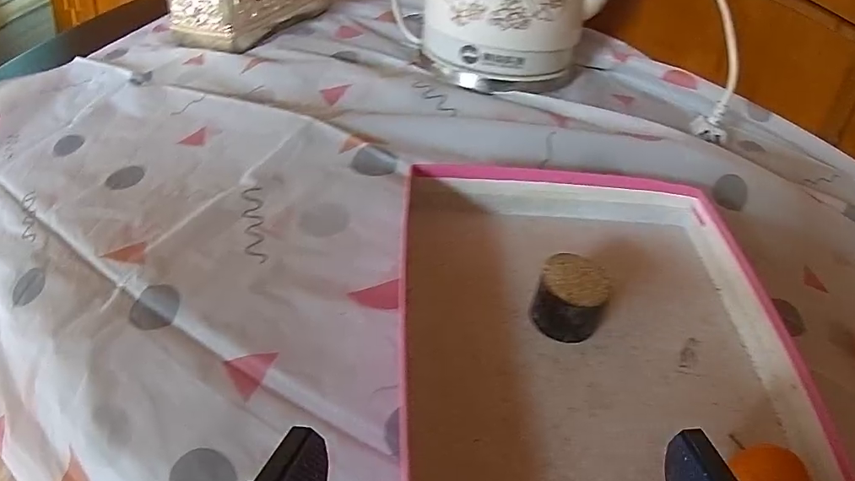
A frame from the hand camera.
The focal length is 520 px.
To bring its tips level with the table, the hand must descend 7.3 centimeters.
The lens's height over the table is 19.0 centimeters.
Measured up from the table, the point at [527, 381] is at 0.0 centimeters.
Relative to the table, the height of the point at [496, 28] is 5.6 centimeters.
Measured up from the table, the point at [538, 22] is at 6.5 centimeters.
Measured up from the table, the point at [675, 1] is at 9.4 centimeters.
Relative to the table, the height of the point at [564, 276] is 2.8 centimeters.
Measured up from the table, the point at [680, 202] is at 1.9 centimeters.
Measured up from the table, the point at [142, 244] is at 0.0 centimeters.
